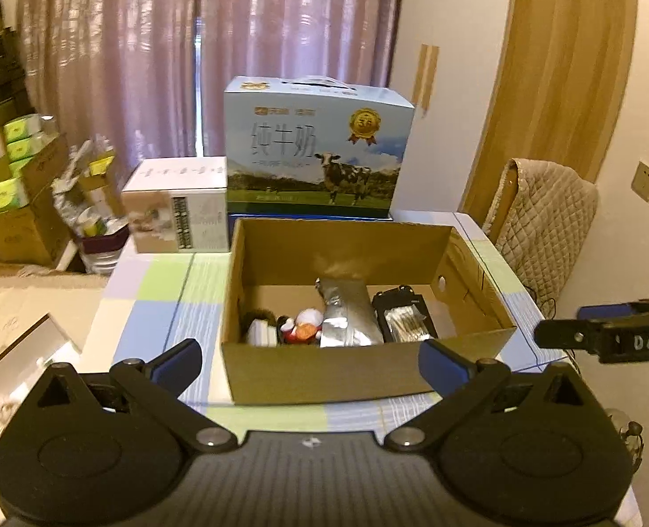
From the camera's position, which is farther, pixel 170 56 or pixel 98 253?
pixel 170 56

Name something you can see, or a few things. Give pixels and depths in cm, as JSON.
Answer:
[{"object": "white block", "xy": [262, 332], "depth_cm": 39.0}, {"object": "silver foil pouch", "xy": [346, 313], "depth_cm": 42.6}, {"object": "small red-and-white figurine", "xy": [304, 325], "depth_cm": 42.3}, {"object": "white box", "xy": [178, 202], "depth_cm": 49.9}, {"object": "cardboard box", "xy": [320, 373], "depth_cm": 33.2}, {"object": "milk carton case", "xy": [318, 158], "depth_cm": 47.8}]

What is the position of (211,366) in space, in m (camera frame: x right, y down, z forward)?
(-0.150, 0.137, 0.410)

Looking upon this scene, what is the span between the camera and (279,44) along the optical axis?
3.971 feet

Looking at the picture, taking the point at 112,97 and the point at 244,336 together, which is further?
the point at 112,97

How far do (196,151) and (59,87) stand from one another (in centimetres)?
85.7

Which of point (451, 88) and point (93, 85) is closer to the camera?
point (451, 88)

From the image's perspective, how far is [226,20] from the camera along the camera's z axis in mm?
1077

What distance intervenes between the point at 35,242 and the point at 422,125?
1.375 m

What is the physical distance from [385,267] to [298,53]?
3.831 ft

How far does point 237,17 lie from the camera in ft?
3.536

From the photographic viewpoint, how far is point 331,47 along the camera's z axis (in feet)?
3.917

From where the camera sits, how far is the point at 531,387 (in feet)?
0.245

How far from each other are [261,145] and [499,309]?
39.6 cm

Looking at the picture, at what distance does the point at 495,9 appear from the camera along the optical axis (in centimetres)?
52.4

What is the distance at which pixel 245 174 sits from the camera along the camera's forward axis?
480mm

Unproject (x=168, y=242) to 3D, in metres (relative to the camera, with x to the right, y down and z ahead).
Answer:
(-0.277, -0.037, 0.545)

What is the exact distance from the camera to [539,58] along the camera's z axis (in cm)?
54.6
